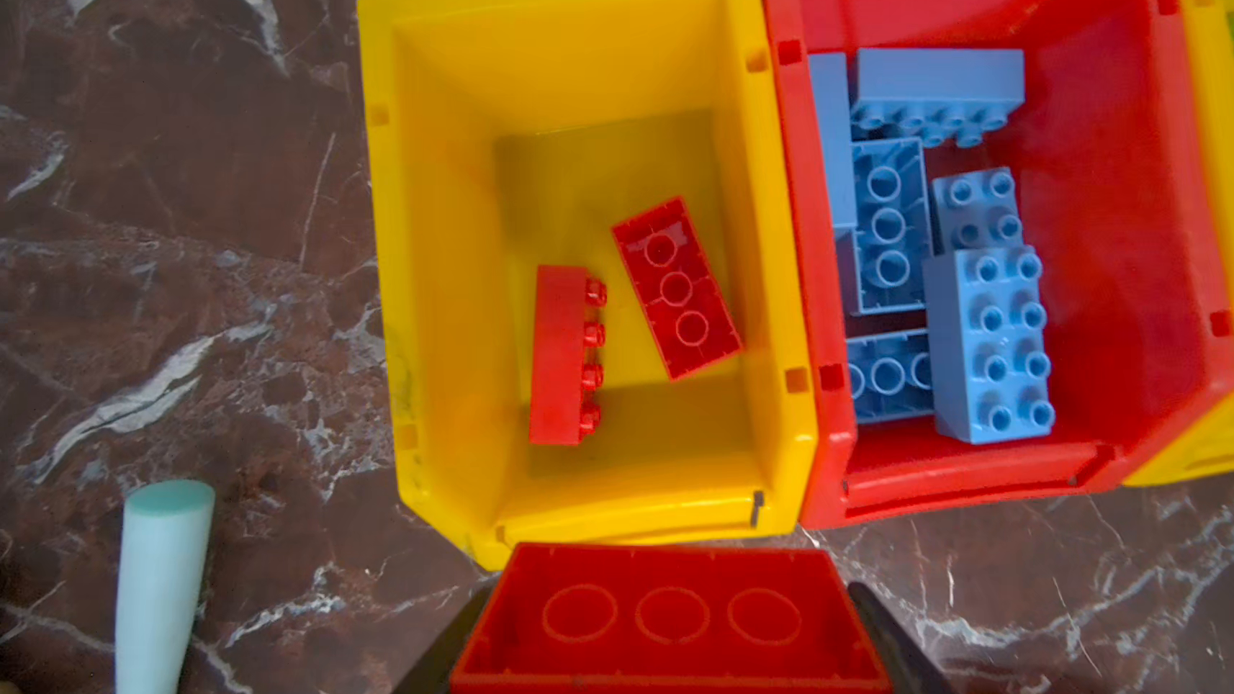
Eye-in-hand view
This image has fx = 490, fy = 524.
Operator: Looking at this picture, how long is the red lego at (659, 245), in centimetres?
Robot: 6.2 cm
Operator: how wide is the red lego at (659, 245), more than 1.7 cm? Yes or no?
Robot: Yes
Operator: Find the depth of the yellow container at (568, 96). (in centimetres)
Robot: 19.2 cm
